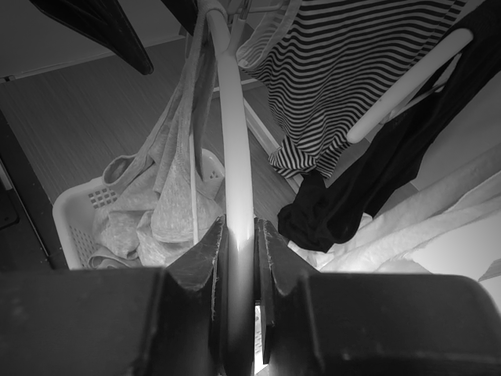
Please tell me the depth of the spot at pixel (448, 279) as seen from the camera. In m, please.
Around 0.034 m.
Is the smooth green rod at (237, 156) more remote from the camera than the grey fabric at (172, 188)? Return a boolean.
False
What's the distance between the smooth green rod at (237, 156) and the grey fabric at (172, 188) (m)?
Around 0.196 m.
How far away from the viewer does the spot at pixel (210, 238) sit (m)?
Around 0.110 m.
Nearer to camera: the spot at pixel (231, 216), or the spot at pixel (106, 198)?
The spot at pixel (231, 216).
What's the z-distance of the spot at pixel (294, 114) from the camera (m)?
Around 0.447 m.
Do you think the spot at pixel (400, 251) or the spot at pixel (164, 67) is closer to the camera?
The spot at pixel (400, 251).
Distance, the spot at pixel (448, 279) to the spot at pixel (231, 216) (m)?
Around 0.094 m.
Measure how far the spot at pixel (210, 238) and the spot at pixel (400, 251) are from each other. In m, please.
Around 0.183 m.
